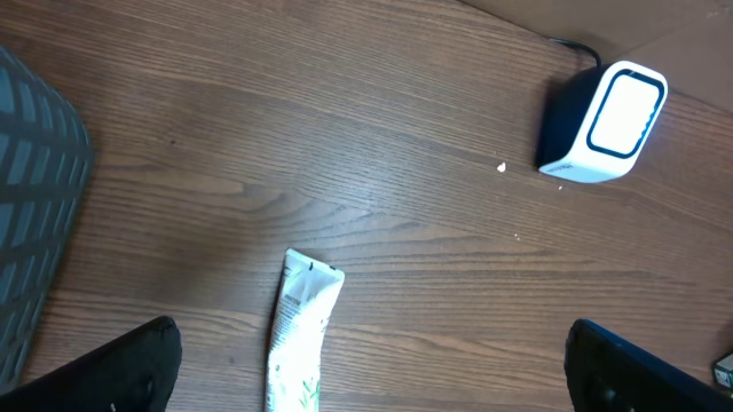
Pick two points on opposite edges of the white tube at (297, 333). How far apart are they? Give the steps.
True size ~ 4.6 cm
Edge pixels: (273, 329), (323, 338)
Apparent size = sqrt((323 - 273)**2 + (338 - 329)**2) = 51 px
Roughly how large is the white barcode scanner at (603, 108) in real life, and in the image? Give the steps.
True size ~ 13.7 cm
Edge pixels: (570, 180), (626, 62)
Apparent size = sqrt((626 - 570)**2 + (180 - 62)**2) = 131 px
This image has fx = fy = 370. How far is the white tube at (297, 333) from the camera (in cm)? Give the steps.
Distance from the camera = focal length * true size / apparent size = 370 * 4.6 / 51 = 33.4 cm
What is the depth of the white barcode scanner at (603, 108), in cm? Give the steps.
Distance from the camera = focal length * true size / apparent size = 370 * 13.7 / 131 = 38.7 cm
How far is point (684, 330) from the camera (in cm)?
53.1
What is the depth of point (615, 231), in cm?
49.1
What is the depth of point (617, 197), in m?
0.49
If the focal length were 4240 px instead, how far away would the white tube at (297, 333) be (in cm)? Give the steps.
Distance from the camera = focal length * true size / apparent size = 4240 * 4.6 / 51 = 382.4 cm
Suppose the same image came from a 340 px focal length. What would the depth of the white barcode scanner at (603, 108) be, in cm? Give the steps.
Distance from the camera = focal length * true size / apparent size = 340 * 13.7 / 131 = 35.6 cm
